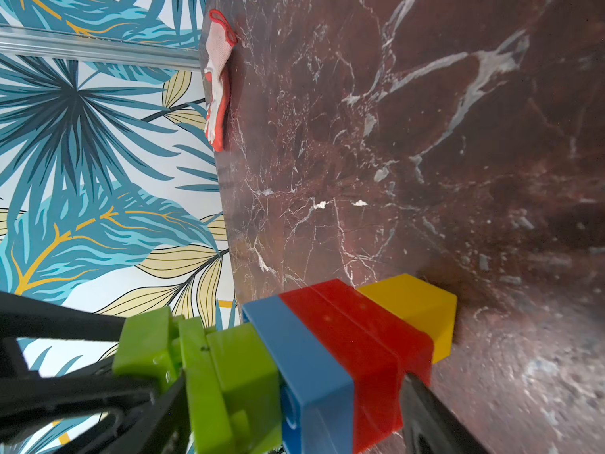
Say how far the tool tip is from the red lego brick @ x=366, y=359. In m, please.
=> roughly 0.026 m
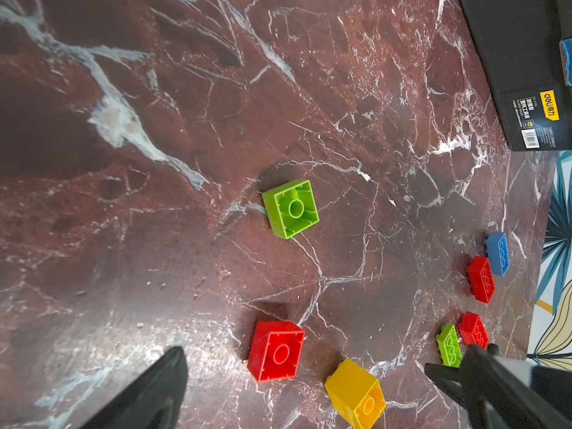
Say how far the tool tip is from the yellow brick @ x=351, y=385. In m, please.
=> roughly 0.182 m
